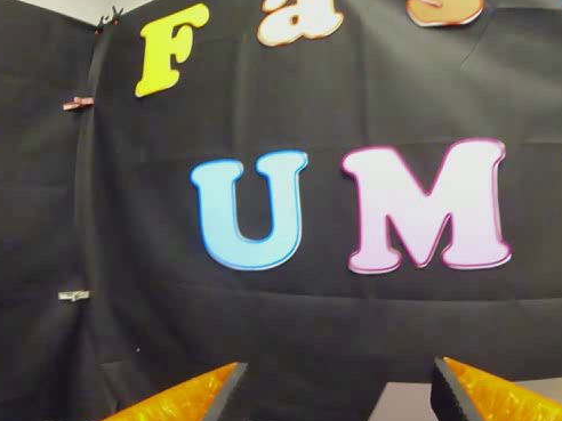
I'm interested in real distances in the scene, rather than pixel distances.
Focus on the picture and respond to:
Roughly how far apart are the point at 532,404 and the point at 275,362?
86.2 centimetres

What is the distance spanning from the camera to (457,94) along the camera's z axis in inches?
27.97

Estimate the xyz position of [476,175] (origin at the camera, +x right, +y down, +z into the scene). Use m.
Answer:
(0.399, -0.086, 0.691)

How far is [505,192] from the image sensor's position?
66.2cm

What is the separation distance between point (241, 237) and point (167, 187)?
0.942 ft

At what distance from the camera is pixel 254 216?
91.0 centimetres

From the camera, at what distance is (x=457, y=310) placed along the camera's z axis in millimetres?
694

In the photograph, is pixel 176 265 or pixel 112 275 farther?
pixel 112 275

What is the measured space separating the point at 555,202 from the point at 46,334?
1.42m

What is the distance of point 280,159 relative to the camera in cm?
88.6

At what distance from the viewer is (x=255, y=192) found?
2.990ft

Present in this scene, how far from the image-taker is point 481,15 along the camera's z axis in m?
0.68

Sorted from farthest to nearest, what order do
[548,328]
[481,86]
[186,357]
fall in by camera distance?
[186,357], [481,86], [548,328]

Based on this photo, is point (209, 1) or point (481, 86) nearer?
point (481, 86)

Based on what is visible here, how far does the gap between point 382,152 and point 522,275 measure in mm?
430

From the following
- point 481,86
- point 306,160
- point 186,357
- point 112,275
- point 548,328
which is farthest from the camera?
point 112,275

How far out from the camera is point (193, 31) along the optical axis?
1030mm

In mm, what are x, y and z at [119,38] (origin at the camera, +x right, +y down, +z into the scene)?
(-642, -735, 1185)

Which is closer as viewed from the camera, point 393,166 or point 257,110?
point 393,166

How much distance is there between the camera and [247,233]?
917 millimetres

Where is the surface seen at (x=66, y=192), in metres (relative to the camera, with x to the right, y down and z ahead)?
(-0.721, -0.070, 1.105)

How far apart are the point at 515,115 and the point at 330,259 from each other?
550mm

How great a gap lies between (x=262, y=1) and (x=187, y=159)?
0.57 meters
